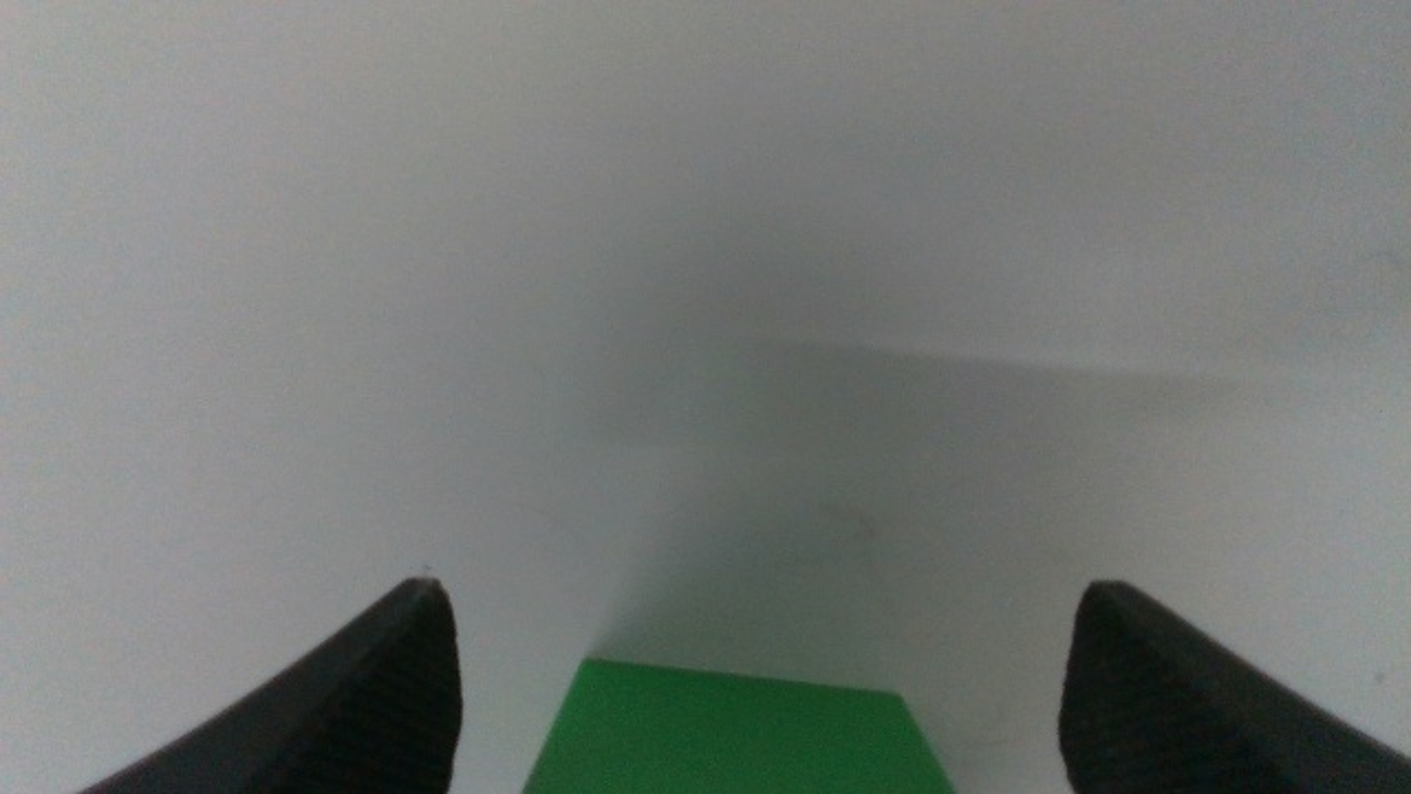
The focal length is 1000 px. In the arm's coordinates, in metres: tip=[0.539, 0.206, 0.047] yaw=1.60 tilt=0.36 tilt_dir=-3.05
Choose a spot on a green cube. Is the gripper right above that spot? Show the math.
Green cube: at (748, 742)
Spot straight below the gripper: (755, 607)
Offset right in the picture ≈ -0.001 m
Offset up in the picture ≈ -0.018 m
Picture right, in the arm's axes = (cos(yaw), sin(yaw)) = (cos(1.60), sin(1.60)) = (-0.029, 1.000)
Picture up, in the arm's axes = (-sin(yaw), cos(yaw)) = (-1.000, -0.029)
Move = offset right * picture right + offset up * picture up = -0.001 * (-0.029, 1.000) + (-0.018) * (-1.000, -0.029) = (0.018, 0.000) m
Target = tip + move = (0.539, 0.206) + (0.018, 0.000) = (0.557, 0.206) m
Distance to move = sqrt(0.018^2 + 0.000^2) = 0.018 m
Lined up (within 0.02 m)? 0.018 < 0.02, so yes
